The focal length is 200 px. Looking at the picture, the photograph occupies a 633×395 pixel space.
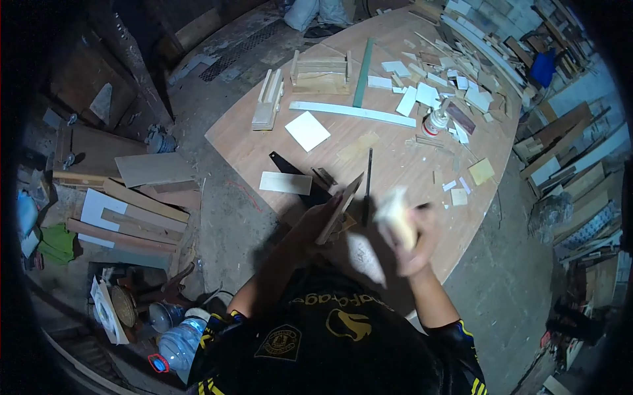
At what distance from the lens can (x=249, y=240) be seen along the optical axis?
1.433m

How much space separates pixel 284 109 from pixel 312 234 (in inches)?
25.01

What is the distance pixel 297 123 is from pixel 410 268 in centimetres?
69.3

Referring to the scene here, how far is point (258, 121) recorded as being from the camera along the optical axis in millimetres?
714

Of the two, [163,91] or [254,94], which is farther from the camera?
[163,91]

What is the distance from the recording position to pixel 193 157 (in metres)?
1.613

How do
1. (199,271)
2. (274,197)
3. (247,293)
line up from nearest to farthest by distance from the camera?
(247,293) < (274,197) < (199,271)

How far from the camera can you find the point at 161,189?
1238 mm

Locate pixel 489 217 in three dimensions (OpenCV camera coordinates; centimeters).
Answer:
(160.0, 12.8, 153.2)

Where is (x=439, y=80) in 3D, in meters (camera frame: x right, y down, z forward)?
(0.602, -0.667, 0.817)

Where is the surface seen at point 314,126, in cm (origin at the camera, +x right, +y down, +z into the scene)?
(-5.2, -30.9, 76.1)

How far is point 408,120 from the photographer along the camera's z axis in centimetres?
77.5

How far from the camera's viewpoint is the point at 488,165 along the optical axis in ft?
2.508

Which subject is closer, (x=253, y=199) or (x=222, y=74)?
(x=253, y=199)

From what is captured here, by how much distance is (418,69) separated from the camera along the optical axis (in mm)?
829

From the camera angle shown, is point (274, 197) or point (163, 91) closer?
point (274, 197)

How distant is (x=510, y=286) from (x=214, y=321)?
2731mm

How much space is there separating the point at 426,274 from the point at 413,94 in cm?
84.0

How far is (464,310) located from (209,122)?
3.116 metres

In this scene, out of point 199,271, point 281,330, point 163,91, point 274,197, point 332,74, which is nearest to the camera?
point 281,330

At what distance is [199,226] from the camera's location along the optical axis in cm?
146.2

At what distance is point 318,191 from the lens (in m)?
0.747

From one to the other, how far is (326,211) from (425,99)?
0.812m
